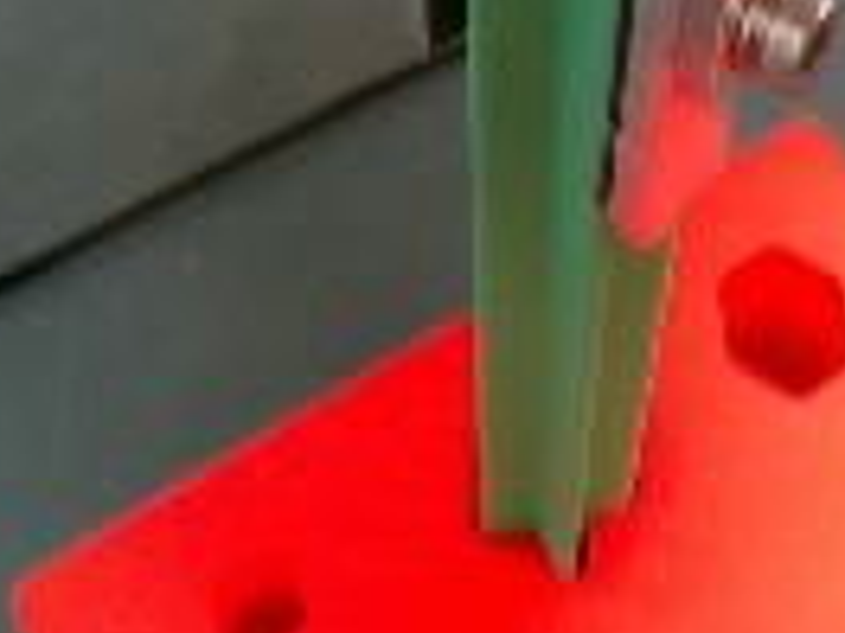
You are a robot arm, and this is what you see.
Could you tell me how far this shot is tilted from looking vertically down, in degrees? Roughly 38 degrees.
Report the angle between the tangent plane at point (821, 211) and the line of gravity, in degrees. Roughly 89 degrees.
